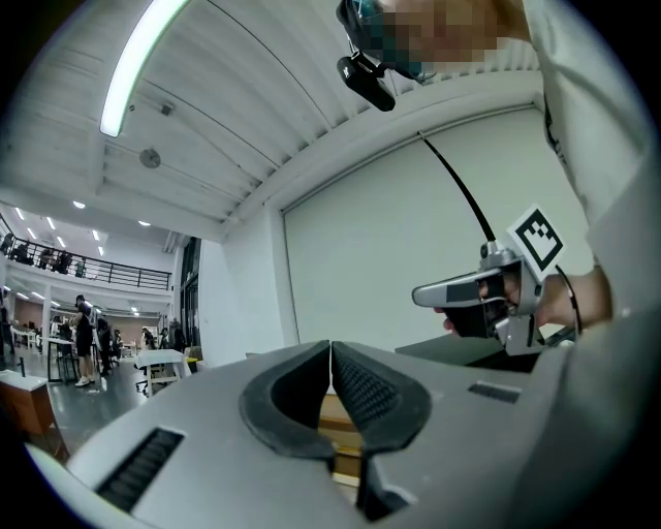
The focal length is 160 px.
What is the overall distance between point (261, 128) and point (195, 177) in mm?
989

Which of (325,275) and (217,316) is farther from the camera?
(217,316)

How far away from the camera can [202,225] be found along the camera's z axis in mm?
1970

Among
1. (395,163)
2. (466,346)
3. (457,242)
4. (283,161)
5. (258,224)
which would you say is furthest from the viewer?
(258,224)

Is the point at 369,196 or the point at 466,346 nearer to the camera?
the point at 466,346

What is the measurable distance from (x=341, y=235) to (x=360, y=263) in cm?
33.9

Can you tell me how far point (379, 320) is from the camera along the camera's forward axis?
1133 mm

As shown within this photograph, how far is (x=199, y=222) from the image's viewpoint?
1.93 m

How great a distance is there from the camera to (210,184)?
5.085 feet

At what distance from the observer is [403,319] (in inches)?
41.41

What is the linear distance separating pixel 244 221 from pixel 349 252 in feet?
5.44

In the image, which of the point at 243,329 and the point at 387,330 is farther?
the point at 243,329

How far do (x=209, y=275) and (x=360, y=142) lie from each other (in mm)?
3141

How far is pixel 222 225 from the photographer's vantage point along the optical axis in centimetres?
223.8

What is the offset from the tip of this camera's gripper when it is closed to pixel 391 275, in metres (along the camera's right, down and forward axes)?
(0.462, 0.035, 1.041)

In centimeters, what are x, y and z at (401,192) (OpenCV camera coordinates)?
(60.7, -61.3, 121.4)

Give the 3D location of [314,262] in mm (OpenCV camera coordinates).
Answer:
(-157, -9, 1522)

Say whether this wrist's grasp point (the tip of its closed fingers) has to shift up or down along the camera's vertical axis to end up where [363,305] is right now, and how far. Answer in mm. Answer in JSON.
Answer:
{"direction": "down", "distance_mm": 279}

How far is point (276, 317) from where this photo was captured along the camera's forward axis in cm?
140.5

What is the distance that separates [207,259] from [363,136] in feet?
10.94

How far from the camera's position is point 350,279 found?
1308mm

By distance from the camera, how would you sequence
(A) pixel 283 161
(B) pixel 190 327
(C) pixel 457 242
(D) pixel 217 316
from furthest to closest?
(B) pixel 190 327 > (D) pixel 217 316 > (A) pixel 283 161 > (C) pixel 457 242

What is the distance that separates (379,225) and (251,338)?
1772mm

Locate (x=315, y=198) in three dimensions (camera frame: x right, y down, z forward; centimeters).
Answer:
(-16.8, -72.7, 167.1)

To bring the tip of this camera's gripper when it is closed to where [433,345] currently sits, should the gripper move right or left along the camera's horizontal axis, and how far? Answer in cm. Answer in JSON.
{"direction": "right", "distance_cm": 38.4}

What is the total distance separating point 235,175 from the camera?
1.58 meters

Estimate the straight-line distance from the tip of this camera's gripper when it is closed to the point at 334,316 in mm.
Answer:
1277
